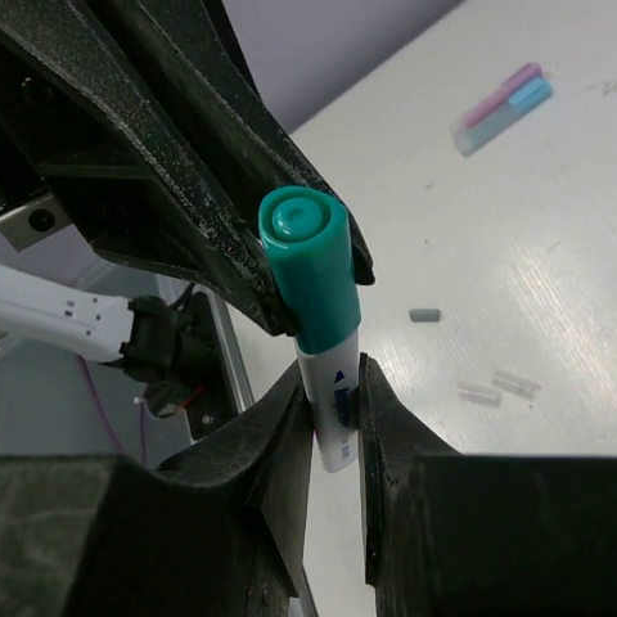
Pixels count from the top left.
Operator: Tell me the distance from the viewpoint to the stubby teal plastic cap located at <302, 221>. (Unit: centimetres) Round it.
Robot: The depth is 7 centimetres.
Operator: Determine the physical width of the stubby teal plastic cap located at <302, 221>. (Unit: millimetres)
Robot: My estimate is 13 millimetres.
